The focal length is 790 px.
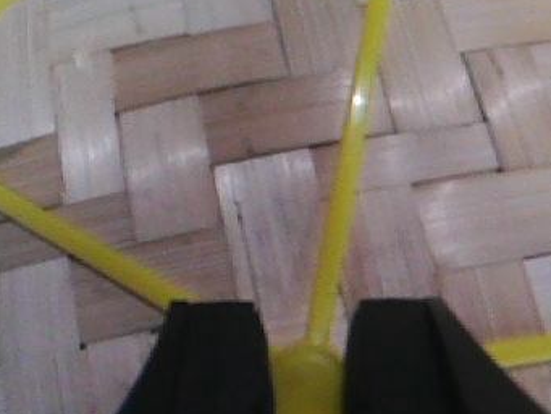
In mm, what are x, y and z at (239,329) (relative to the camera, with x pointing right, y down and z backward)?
(-5, 16, -106)

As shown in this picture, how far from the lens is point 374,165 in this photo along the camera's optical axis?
0.145m

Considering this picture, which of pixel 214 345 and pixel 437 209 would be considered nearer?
pixel 214 345

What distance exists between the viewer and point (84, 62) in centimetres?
15.4

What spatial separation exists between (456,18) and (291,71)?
34mm

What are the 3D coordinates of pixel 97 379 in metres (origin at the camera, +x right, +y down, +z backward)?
(-0.030, 0.029, -0.139)

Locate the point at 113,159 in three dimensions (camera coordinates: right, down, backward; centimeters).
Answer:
(-3.0, -0.9, -14.8)

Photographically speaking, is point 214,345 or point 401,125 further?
point 401,125

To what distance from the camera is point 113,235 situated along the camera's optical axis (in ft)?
0.473

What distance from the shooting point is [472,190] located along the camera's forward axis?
144 mm

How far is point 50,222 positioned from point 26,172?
0.011 m

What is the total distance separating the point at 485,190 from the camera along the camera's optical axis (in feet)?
0.472

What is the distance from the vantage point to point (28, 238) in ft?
0.478

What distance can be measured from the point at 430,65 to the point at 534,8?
0.025 m

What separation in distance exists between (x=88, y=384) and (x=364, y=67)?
0.075 meters

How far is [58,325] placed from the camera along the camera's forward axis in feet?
0.464

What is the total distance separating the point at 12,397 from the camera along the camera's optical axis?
14.0 cm

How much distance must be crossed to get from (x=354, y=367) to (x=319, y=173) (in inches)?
1.98

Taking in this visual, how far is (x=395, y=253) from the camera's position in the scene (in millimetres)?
141

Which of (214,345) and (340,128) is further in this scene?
(340,128)

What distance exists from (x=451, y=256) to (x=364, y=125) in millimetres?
29
